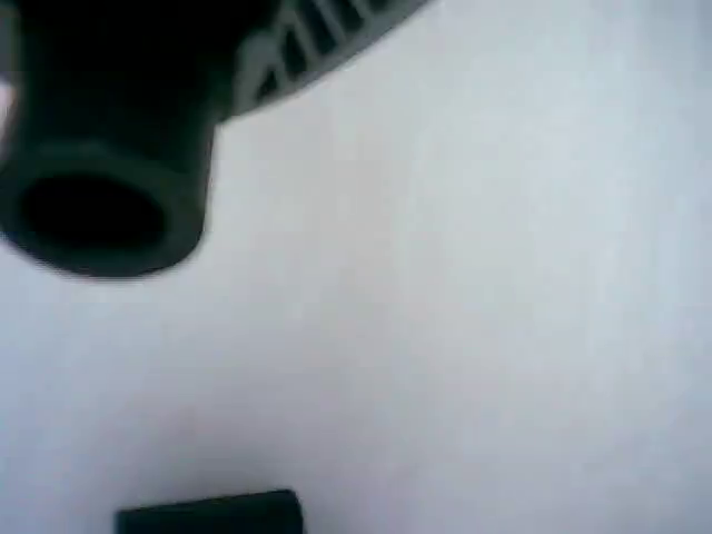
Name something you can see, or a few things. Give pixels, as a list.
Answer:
- black sleeve (100, 200)

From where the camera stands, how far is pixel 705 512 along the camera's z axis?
222mm
